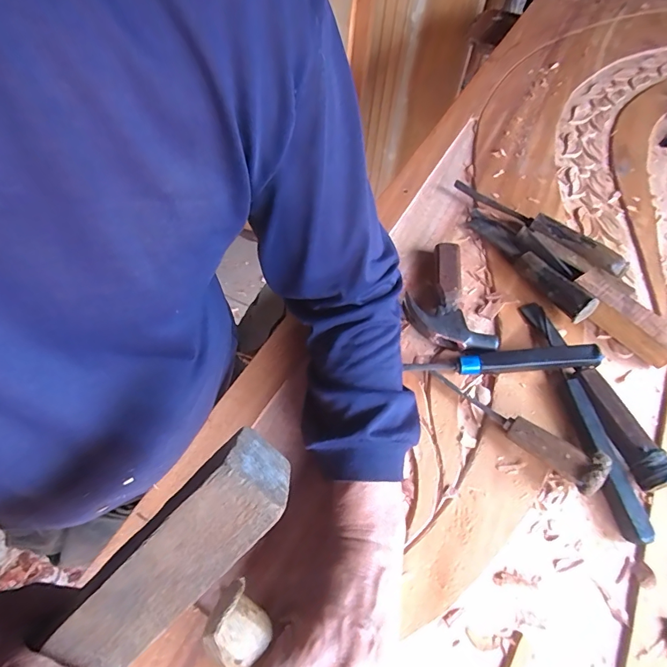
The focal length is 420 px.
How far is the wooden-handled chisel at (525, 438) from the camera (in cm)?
41.1
